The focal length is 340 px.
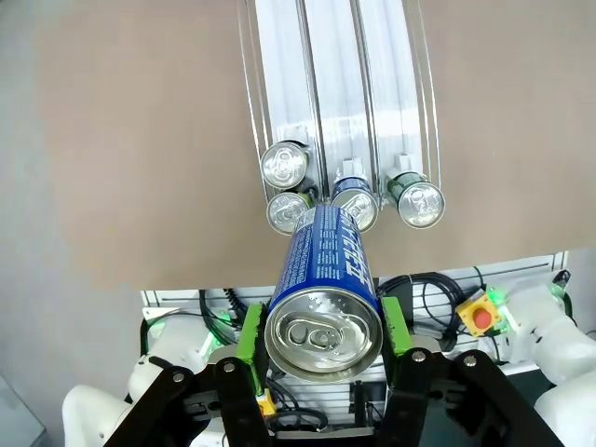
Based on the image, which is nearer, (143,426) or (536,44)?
(143,426)

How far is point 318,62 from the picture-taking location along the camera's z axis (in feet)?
1.436

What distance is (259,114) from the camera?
0.476m

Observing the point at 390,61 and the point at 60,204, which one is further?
the point at 60,204

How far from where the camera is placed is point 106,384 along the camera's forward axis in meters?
2.008

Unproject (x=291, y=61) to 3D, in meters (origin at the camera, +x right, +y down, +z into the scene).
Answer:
(-0.009, -0.236, 0.442)

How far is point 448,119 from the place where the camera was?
1.451ft

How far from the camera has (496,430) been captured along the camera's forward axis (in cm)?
7.1

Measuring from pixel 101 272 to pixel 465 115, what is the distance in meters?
0.721

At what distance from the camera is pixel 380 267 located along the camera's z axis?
527mm

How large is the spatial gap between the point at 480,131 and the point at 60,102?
2.439ft

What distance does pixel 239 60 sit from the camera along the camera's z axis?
455mm

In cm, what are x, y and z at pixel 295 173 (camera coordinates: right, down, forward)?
(-0.2, -6.0, 37.3)

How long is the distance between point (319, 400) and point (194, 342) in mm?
362

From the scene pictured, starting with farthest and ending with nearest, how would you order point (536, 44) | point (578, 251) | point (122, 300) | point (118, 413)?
point (122, 300) → point (578, 251) → point (118, 413) → point (536, 44)

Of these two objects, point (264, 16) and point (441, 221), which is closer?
point (264, 16)

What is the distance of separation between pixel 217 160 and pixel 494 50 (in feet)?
1.526

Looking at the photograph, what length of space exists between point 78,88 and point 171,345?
559 millimetres

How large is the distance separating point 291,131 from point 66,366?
106.23 inches

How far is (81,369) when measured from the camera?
202.3 cm

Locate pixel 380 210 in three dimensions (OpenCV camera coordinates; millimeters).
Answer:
(125, -25, 499)

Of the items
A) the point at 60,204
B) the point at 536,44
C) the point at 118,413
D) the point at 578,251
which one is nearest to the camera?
the point at 536,44

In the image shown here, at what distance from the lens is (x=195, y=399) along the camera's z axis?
0.101 meters
